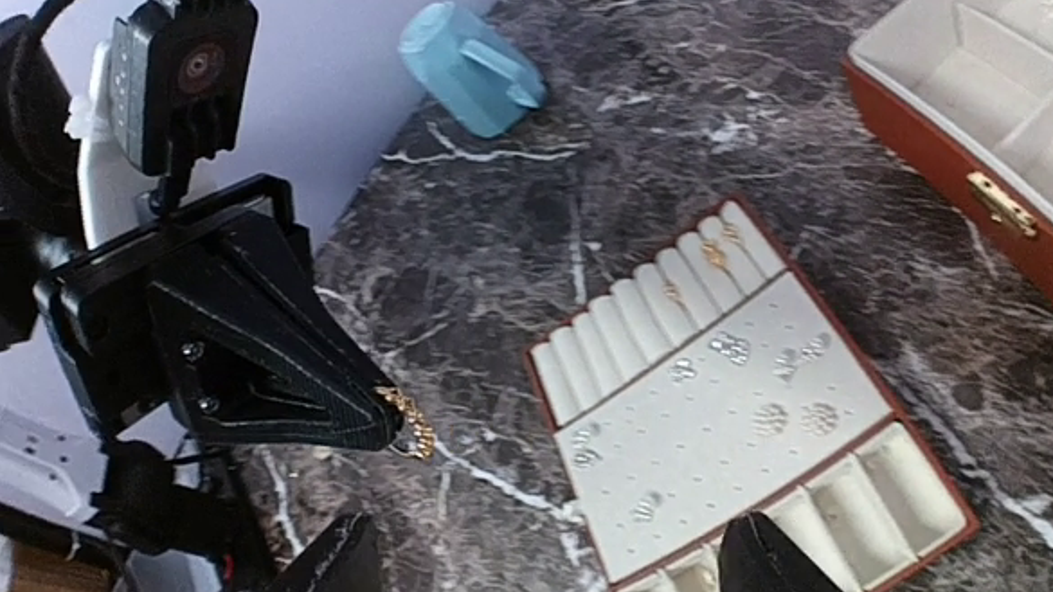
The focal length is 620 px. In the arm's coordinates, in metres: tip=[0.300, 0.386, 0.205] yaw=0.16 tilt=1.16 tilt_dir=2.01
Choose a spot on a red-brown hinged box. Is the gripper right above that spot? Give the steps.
Red-brown hinged box: pixel (999, 80)
Spot straight below the gripper: (800, 577)
Offset right in the image: about 0.174 m
Offset up in the image: about 0.216 m
Image right, in the arm's axes = (cos(yaw), sin(yaw)) = (cos(0.16), sin(0.16)) = (0.987, 0.159)
Image up, in the arm's axes = (-sin(yaw), cos(yaw)) = (-0.159, 0.987)
Move = offset right * image right + offset up * image up = 0.174 * (0.987, 0.159) + 0.216 * (-0.159, 0.987) = (0.137, 0.241) m
New position = tip + move = (0.300, 0.386) + (0.137, 0.241) = (0.437, 0.627) m
Distance to move = sqrt(0.137^2 + 0.241^2) = 0.277 m
Lined up (within 0.02 m)? 0.277 >= 0.02, so no
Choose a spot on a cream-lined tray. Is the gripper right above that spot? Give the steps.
Cream-lined tray: pixel (706, 394)
Spot straight below the gripper: (800, 577)
Offset right in the image: about -0.028 m
Offset up in the image: about 0.091 m
Image right, in the arm's axes = (cos(yaw), sin(yaw)) = (cos(0.16), sin(0.16)) = (0.987, 0.159)
Image up, in the arm's axes = (-sin(yaw), cos(yaw)) = (-0.159, 0.987)
Move = offset right * image right + offset up * image up = -0.028 * (0.987, 0.159) + 0.091 * (-0.159, 0.987) = (-0.042, 0.085) m
New position = tip + move = (0.300, 0.386) + (-0.042, 0.085) = (0.258, 0.471) m
Distance to move = sqrt((-0.042)^2 + 0.085^2) = 0.095 m
Lined up (within 0.02 m)? 0.095 >= 0.02, so no
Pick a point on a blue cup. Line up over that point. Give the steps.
Blue cup: pixel (470, 71)
Spot straight below the gripper: (800, 577)
Offset right in the image: about -0.167 m
Offset up in the image: about 0.384 m
Image right, in the arm's axes = (cos(yaw), sin(yaw)) = (cos(0.16), sin(0.16)) = (0.987, 0.159)
Image up, in the arm's axes = (-sin(yaw), cos(yaw)) = (-0.159, 0.987)
Move = offset right * image right + offset up * image up = -0.167 * (0.987, 0.159) + 0.384 * (-0.159, 0.987) = (-0.226, 0.352) m
New position = tip + move = (0.300, 0.386) + (-0.226, 0.352) = (0.074, 0.738) m
Distance to move = sqrt((-0.226)^2 + 0.352^2) = 0.418 m
Lined up before moving (within 0.02 m)? 0.418 >= 0.02, so no
